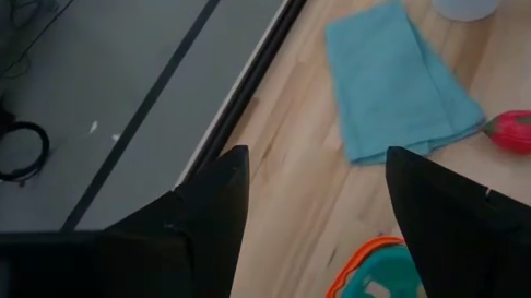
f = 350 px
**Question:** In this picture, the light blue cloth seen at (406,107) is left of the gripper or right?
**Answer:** right

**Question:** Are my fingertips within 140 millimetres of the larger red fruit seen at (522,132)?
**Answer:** no

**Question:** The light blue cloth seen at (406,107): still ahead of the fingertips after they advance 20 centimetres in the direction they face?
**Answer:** yes

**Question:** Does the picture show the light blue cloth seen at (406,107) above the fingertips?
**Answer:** yes

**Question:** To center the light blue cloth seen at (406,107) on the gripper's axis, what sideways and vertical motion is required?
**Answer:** right by 140 millimetres; down by 99 millimetres

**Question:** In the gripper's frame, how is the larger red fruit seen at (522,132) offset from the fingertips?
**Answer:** right by 232 millimetres; down by 95 millimetres; forward by 234 millimetres

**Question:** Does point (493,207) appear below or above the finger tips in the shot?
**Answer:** below

